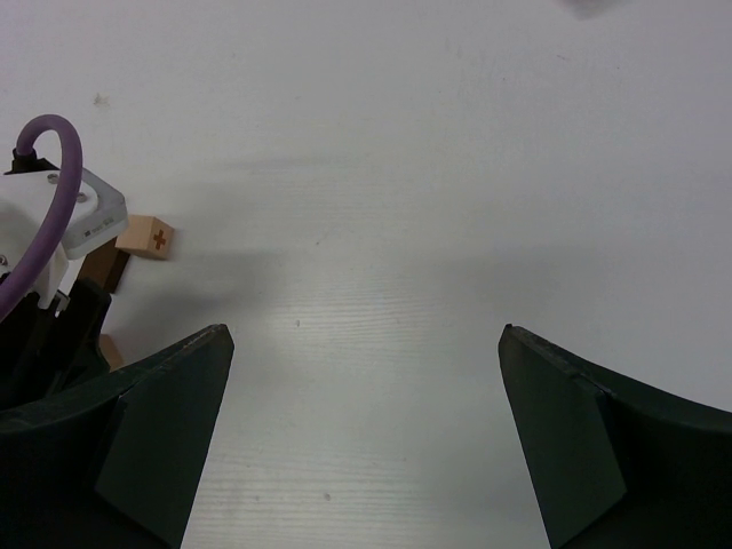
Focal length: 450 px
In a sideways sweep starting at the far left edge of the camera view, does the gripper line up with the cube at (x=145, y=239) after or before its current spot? before
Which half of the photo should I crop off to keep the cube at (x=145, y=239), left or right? right
